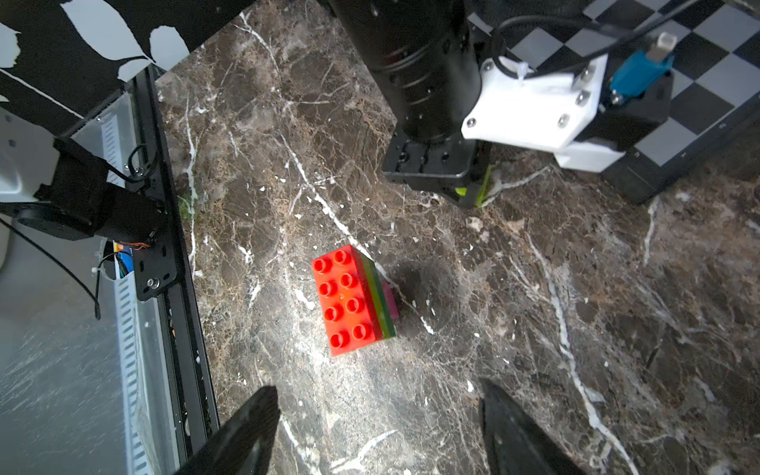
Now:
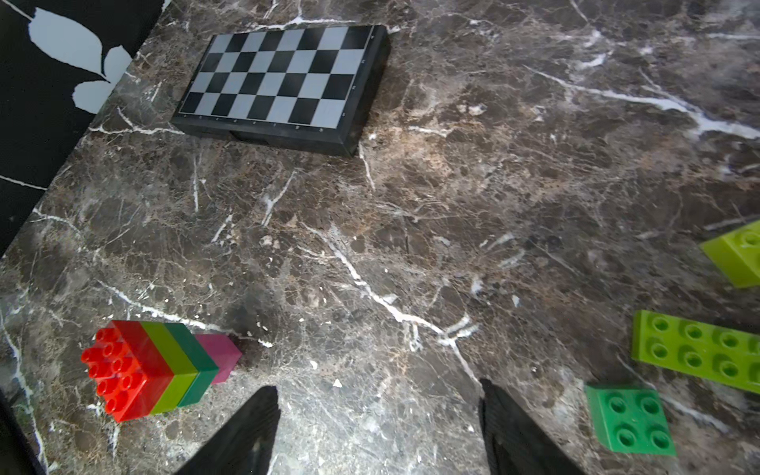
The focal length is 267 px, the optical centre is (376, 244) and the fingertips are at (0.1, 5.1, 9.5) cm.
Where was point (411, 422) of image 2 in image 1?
out of view
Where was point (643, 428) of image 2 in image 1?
out of view
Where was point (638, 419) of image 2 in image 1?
out of view
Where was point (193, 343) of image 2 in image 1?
[380, 293]
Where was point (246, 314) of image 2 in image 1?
[419, 282]
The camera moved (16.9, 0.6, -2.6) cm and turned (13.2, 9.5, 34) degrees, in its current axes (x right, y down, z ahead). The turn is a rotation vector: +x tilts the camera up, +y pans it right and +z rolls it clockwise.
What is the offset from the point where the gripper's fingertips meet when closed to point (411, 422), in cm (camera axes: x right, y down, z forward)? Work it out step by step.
In image 1: out of view, so can't triangulate
Depth by eye ~ 21.1 cm
Right of the camera ~ 2.8 cm
Down from the camera ~ 13.2 cm
Offset = (right, down, depth) - fingertips = (2.8, 13.2, 21.1) - (0.1, 5.1, 9.5) = (2.7, 8.1, 11.6) cm
Between the fingers? no
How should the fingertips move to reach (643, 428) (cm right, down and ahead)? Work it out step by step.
In image 1: out of view, so can't triangulate
Depth by eye ~ 15.8 cm
Right of the camera ~ 15.9 cm
Down from the camera ~ 10.2 cm
Offset = (right, down, depth) - fingertips = (15.9, 10.2, 15.8) - (0.1, 5.1, 9.5) = (15.8, 5.1, 6.3) cm
Between the fingers? no
